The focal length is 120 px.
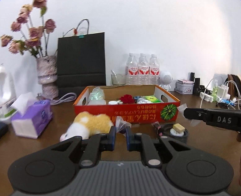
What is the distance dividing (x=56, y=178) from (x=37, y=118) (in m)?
0.30

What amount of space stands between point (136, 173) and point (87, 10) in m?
0.75

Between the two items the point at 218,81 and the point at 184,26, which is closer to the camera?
the point at 184,26

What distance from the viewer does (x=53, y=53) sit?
1.903 feet

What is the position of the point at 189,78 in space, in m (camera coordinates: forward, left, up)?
(0.694, -0.481, 0.137)

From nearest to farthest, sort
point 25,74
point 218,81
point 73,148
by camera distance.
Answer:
point 73,148
point 25,74
point 218,81

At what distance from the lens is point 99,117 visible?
28.3cm

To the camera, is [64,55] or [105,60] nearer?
[64,55]

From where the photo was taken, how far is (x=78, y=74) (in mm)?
531

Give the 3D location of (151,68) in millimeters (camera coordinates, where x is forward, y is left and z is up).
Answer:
(611, -171, 160)

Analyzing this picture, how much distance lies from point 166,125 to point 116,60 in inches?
18.06

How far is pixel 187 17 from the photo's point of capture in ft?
1.80

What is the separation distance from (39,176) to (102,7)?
0.74m

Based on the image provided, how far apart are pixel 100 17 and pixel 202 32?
71.2 cm

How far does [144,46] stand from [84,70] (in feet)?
1.19

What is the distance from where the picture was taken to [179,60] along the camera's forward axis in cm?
65.1

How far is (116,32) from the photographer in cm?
57.8

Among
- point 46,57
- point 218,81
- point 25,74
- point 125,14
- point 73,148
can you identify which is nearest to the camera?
point 73,148

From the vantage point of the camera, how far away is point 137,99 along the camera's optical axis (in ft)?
1.62

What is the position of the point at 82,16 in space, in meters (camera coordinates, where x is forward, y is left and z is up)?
(0.526, 0.221, 0.478)

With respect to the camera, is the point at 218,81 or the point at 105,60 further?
the point at 218,81

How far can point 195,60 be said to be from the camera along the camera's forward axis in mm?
654

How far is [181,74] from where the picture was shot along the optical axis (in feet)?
2.23
